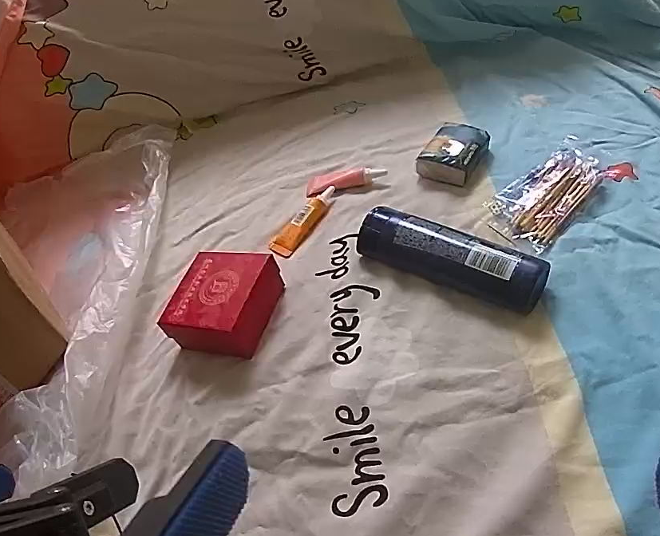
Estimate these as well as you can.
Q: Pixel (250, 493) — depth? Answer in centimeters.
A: 26.8 centimeters
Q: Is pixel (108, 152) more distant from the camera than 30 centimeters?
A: yes
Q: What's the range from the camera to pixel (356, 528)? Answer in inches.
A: 9.3 inches
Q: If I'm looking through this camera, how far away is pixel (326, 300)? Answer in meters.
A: 0.347 meters
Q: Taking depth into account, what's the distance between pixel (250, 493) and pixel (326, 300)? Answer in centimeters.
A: 14.3 centimeters
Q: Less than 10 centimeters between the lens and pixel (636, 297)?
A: no
